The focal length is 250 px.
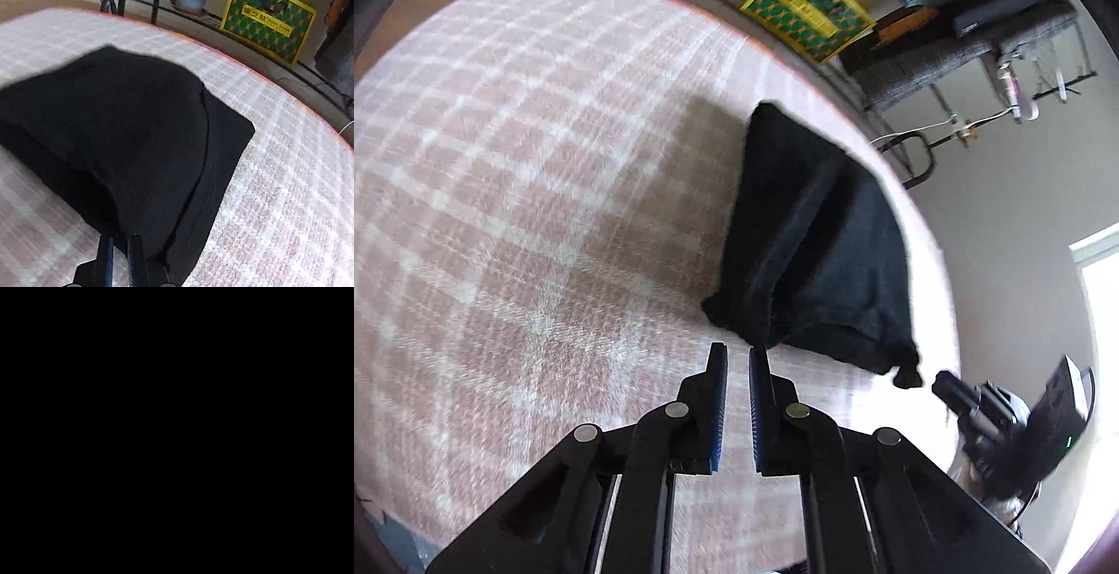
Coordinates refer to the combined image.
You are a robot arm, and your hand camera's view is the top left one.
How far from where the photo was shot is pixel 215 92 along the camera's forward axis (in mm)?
361

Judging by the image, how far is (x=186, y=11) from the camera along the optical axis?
3.091ft

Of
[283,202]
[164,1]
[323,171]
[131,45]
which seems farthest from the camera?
[164,1]

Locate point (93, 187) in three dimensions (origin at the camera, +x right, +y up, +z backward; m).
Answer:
(-0.058, -0.030, -0.162)

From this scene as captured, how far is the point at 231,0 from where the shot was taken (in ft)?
2.618

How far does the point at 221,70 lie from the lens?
428 millimetres

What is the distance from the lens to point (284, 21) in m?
0.750

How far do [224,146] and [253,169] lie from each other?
0.159ft

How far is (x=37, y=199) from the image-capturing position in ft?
0.562

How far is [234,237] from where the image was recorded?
20.2cm

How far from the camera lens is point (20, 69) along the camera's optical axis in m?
0.308

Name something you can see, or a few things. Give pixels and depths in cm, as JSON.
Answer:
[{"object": "pink-and-white checked bed cover", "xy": [303, 217], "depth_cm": 24.5}]

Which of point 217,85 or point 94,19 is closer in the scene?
point 217,85

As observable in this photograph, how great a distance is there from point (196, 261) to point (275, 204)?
11.8 centimetres

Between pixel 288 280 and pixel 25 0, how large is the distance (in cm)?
215.6

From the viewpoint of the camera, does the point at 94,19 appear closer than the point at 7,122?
No

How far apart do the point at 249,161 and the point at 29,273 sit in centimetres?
24.8

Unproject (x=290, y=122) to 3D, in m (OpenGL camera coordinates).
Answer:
(0.190, 0.040, -0.375)
